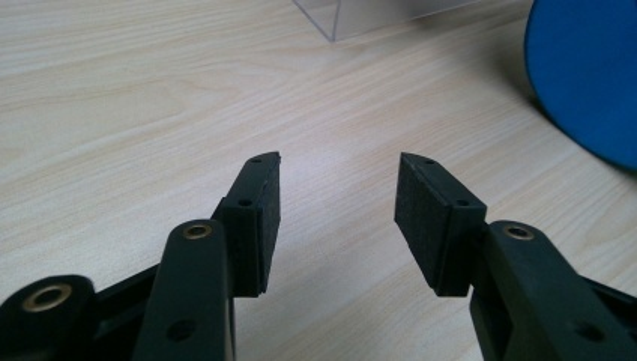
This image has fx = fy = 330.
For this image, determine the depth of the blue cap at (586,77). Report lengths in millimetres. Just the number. 187
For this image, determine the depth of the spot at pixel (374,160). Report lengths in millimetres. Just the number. 174
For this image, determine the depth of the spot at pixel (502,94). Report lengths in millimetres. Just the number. 218
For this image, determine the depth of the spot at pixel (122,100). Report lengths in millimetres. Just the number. 172
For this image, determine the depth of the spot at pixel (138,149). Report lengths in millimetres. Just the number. 158
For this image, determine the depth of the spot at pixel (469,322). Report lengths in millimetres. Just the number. 135
